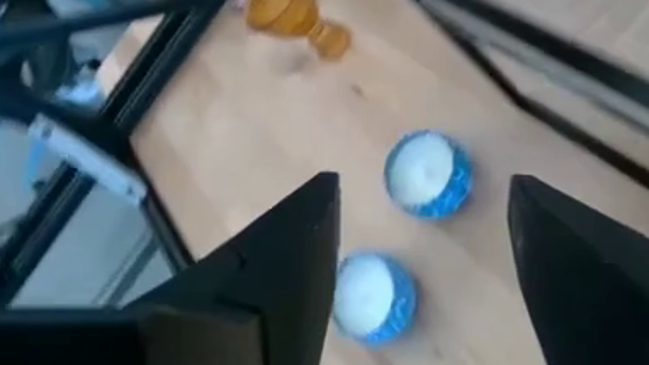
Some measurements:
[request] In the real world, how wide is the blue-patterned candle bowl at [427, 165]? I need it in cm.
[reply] 6.6 centimeters
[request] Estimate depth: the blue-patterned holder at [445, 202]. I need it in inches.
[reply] 15.1 inches
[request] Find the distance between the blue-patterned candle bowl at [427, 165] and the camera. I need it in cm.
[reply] 39.9 centimeters
